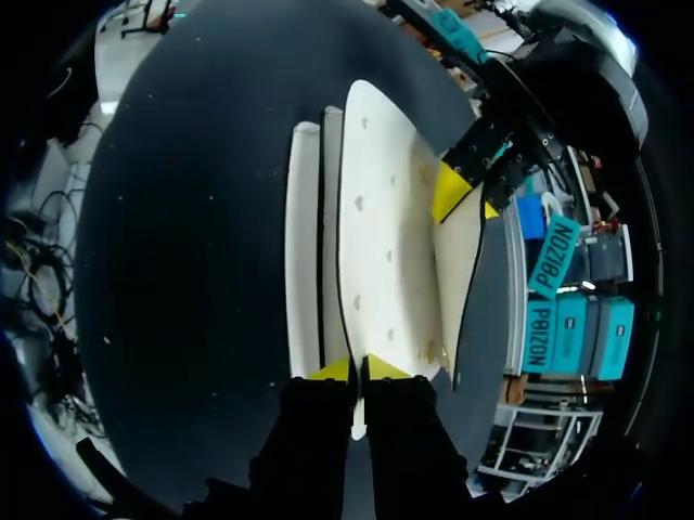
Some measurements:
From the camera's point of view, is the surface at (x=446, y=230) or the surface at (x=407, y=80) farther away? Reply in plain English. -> Of the surface at (x=407, y=80) and the surface at (x=446, y=230), the one farther from the camera is the surface at (x=407, y=80).
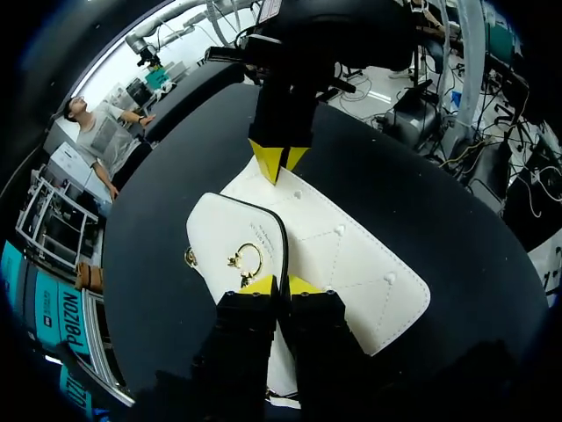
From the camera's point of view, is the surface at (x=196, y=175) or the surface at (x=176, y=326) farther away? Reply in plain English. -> Of the surface at (x=176, y=326) and the surface at (x=196, y=175), the one farther from the camera is the surface at (x=196, y=175).
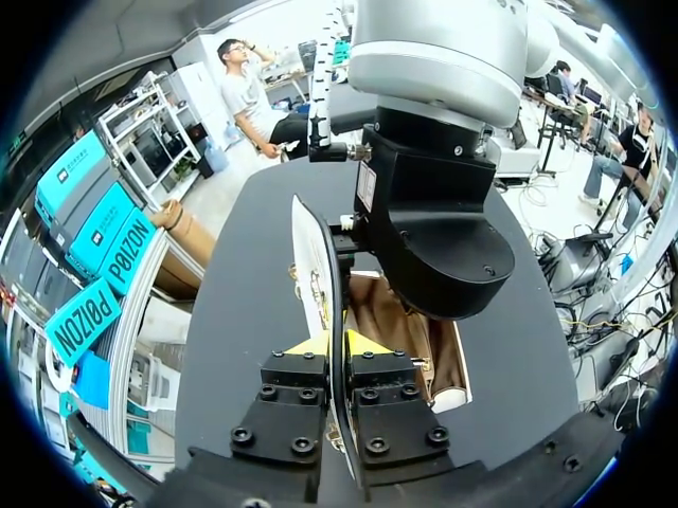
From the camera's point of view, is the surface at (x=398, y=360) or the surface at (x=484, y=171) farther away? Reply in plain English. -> Of the surface at (x=484, y=171) and the surface at (x=398, y=360), the one farther from the camera is the surface at (x=484, y=171).
